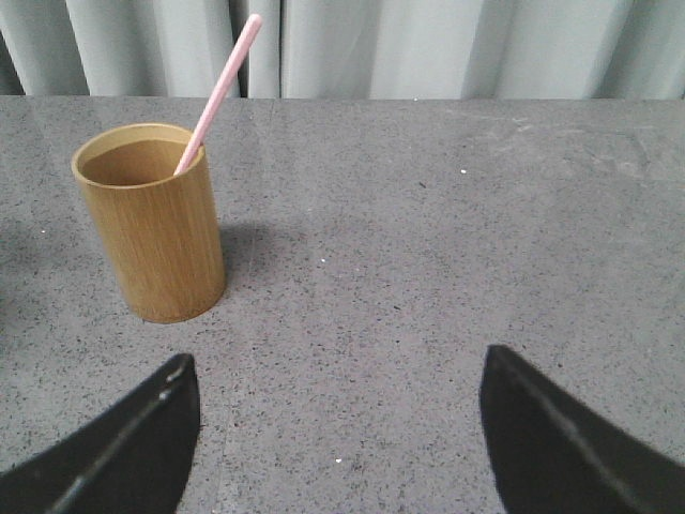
> Identify the one closer to the camera: the spot at pixel [366, 138] or the spot at pixel [288, 265].
The spot at pixel [288, 265]
> What distance is the spot at pixel [116, 429] from the camera at?
3.2 in
> Compare the spot at pixel [42, 61] with the spot at pixel [547, 423]: which one is closer to the camera?
The spot at pixel [547, 423]
